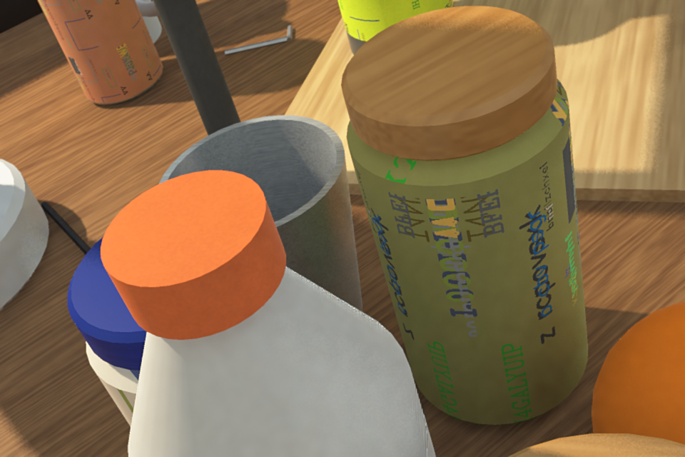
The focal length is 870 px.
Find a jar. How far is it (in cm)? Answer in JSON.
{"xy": [473, 207], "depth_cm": 23.9}
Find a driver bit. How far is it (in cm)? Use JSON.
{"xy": [66, 228], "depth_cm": 45.8}
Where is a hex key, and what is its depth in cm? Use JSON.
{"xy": [262, 43], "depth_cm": 56.4}
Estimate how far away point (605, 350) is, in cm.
32.4
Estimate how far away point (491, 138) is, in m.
0.229
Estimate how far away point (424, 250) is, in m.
0.255
